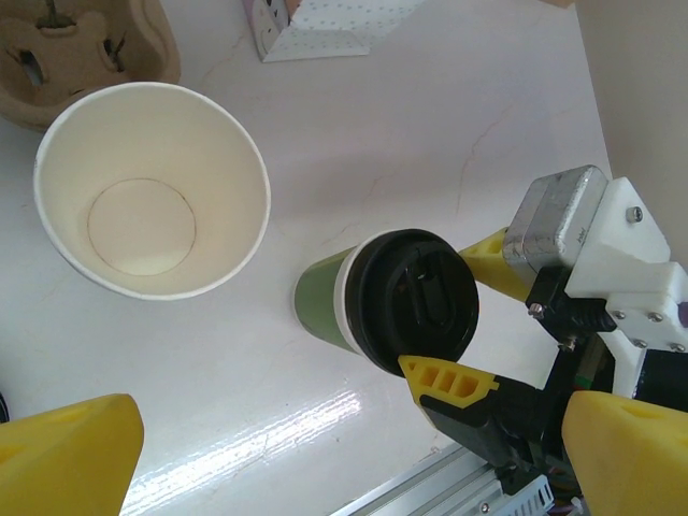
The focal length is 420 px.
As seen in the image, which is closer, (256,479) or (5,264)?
(5,264)

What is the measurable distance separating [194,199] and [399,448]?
0.916ft

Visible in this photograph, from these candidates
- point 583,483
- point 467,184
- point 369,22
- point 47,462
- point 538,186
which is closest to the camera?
point 47,462

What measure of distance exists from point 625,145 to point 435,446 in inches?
21.48

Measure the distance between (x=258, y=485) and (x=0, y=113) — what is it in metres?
0.29

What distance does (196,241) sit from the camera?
26.9cm

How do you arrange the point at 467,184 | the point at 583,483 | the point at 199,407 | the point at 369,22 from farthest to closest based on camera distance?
the point at 467,184 > the point at 369,22 > the point at 199,407 > the point at 583,483

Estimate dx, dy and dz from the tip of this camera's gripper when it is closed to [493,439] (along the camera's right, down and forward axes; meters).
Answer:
(0.061, 0.041, 0.082)

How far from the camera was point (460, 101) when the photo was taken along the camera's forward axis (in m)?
0.46

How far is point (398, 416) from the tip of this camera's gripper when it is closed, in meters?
0.31

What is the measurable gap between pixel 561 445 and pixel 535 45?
0.53 m

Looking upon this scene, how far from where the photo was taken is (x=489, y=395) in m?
0.18

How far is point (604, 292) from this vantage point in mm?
120

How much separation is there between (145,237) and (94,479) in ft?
0.67

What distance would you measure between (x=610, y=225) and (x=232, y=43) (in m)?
0.31

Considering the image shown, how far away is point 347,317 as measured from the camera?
23.9 centimetres

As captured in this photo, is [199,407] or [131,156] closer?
[131,156]

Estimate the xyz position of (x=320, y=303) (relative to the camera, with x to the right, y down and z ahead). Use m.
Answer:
(-0.016, 0.030, 0.279)

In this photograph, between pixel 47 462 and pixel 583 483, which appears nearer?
pixel 47 462

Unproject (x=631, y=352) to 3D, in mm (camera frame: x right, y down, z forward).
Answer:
(95, 31, 139)

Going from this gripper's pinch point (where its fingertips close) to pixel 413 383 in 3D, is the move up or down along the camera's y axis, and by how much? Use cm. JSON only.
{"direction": "down", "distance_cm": 2.8}

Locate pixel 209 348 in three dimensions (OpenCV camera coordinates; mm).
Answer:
(-99, 66, 307)

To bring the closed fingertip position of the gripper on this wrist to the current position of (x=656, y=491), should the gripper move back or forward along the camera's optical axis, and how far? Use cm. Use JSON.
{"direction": "back", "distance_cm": 2.7}

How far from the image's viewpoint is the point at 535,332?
48.4cm

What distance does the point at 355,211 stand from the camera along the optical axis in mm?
380

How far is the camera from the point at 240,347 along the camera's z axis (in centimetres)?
31.8

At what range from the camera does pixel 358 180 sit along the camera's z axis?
0.39 m
